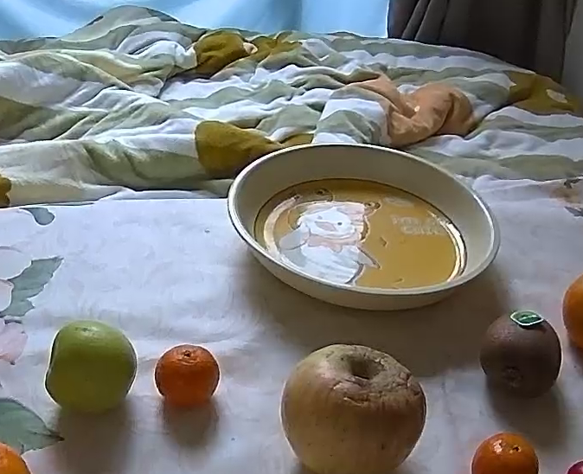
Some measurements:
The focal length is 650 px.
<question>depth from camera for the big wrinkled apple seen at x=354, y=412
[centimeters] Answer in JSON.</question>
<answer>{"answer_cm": 28.1}</answer>
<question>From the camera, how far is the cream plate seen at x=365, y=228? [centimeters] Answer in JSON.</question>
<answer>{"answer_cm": 49.0}</answer>
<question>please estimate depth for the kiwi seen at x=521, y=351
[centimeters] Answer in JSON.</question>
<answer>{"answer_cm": 35.3}</answer>
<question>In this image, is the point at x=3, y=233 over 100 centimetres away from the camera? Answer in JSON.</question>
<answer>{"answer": false}</answer>
